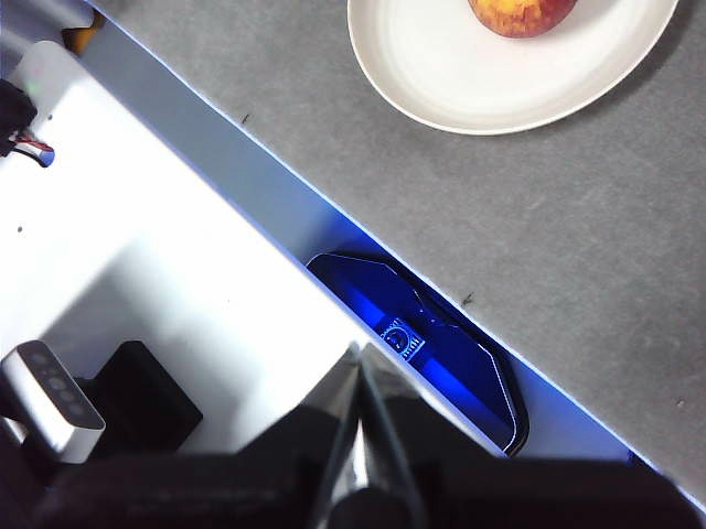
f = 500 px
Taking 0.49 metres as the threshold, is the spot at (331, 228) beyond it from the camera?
yes

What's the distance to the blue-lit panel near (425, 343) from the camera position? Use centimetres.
92.8 centimetres

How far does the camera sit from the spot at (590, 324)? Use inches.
11.5 inches

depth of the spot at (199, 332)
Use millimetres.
376 millimetres

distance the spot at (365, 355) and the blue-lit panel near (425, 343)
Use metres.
0.825 metres

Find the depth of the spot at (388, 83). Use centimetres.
33.7 centimetres

